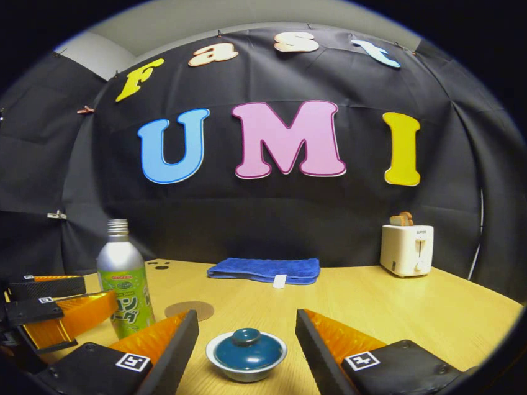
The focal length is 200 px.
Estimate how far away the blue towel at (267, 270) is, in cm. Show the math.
Physical size: about 36.8 cm
Opposite edges: (208, 270), (319, 271)
Size in the image = sqrt((319 - 208)^2 + (271 - 270)^2) = 111 px
Distance = focal length * physical size / size in the image = 200 * 36.8 / 111 = 66.3 cm
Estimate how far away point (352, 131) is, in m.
0.55
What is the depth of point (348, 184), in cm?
61.2
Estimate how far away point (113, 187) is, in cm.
81.0
